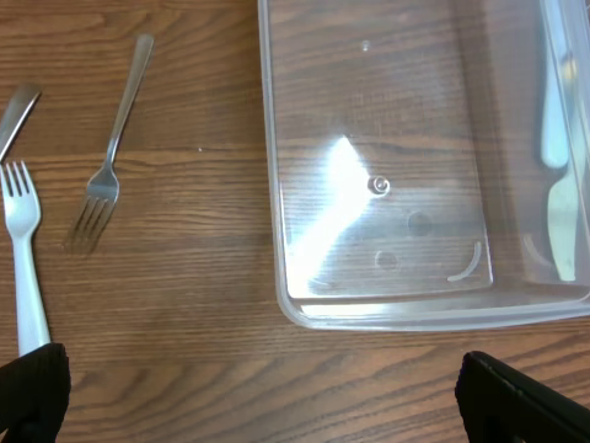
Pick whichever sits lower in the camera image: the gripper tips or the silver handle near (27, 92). The gripper tips
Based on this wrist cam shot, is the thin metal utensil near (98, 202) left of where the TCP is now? Yes
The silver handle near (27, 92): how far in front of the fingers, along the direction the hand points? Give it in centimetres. About 25.2 cm
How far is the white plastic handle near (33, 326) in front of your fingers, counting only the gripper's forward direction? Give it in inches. About 5.7 in
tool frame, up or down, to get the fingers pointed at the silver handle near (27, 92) Up
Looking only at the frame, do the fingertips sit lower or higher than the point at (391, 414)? Higher
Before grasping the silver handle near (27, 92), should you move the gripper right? No
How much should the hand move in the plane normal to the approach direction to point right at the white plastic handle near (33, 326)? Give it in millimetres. 161 mm left and 115 mm down
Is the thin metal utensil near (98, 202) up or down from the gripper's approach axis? Down
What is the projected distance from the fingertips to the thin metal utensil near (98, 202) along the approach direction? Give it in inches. About 8.0 in
